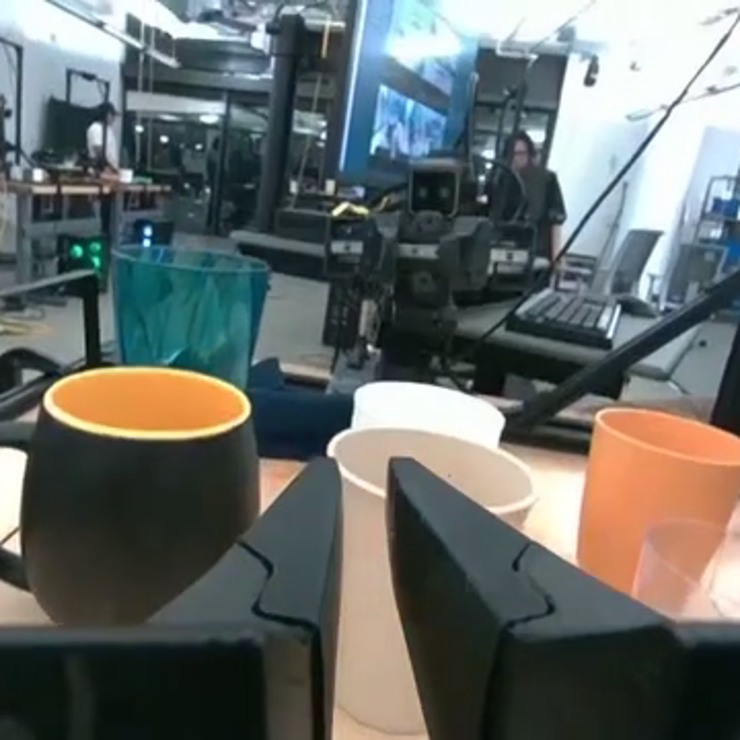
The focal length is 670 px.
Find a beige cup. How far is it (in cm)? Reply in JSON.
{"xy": [494, 479], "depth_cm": 28.3}
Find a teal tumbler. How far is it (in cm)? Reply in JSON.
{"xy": [188, 290], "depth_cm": 35.1}
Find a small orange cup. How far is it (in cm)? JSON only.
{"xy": [667, 463], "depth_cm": 32.3}
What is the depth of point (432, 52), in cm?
139.6
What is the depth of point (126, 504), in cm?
24.8
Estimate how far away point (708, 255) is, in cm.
464.7
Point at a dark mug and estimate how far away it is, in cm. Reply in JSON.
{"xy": [138, 442], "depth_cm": 24.6}
